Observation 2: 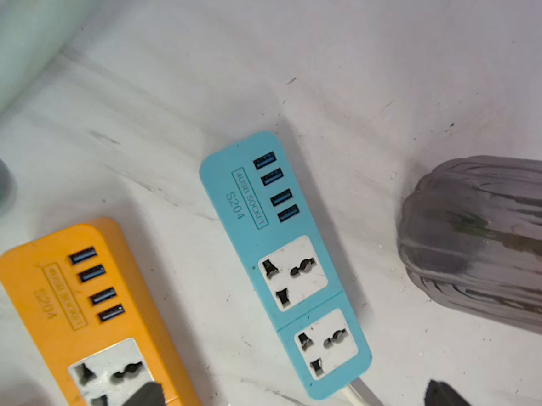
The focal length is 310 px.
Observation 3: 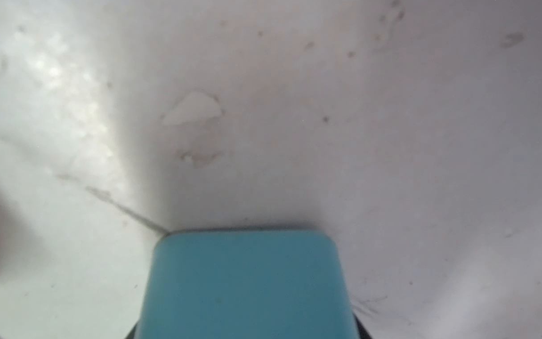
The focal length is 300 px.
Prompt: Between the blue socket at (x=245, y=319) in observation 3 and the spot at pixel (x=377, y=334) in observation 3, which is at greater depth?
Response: the spot at pixel (x=377, y=334) in observation 3

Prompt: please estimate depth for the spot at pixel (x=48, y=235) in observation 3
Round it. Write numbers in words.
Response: seven centimetres

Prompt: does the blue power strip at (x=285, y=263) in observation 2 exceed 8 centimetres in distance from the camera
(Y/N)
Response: Y

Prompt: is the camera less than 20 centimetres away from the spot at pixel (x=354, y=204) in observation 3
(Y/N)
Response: Y

